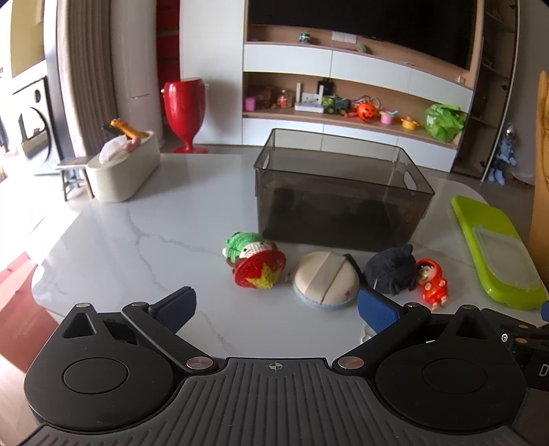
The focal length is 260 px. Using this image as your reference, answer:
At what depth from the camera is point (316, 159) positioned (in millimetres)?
557

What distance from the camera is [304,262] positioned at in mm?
353

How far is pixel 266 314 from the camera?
31.1cm

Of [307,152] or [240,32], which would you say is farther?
[240,32]

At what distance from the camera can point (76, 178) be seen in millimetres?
1321

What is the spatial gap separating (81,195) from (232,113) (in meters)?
1.170

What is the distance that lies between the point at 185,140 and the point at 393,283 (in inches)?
58.24

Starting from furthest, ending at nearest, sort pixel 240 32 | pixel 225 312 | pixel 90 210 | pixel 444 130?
pixel 444 130 → pixel 240 32 → pixel 90 210 → pixel 225 312

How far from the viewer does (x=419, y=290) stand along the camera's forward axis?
345 mm

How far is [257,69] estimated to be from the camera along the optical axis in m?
1.444

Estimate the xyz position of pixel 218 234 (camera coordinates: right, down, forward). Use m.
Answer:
(-0.097, 0.016, 0.421)

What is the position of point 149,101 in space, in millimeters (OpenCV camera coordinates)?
(-929, -899, 1546)

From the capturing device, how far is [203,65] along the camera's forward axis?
1.421m

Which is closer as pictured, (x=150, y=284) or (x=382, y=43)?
(x=150, y=284)

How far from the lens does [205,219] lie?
0.448 m

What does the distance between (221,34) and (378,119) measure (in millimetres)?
1293

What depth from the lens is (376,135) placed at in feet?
5.412

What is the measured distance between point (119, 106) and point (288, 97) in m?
1.274

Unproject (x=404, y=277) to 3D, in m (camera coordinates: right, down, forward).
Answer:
(0.188, 0.078, 0.336)

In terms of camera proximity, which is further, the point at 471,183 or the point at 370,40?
the point at 471,183

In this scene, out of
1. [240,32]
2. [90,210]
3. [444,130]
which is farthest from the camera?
[444,130]

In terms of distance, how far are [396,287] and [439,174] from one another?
1.818 meters

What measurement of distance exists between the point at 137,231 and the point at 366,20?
183.1cm
